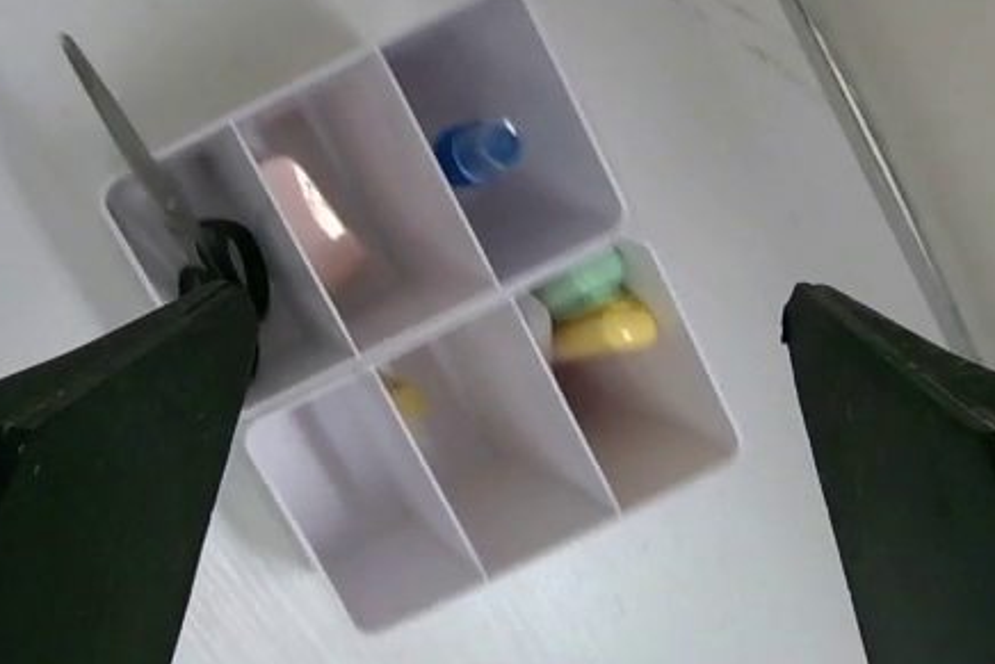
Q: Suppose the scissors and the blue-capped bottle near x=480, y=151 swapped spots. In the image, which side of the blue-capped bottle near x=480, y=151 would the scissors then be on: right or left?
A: right
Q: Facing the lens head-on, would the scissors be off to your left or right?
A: right
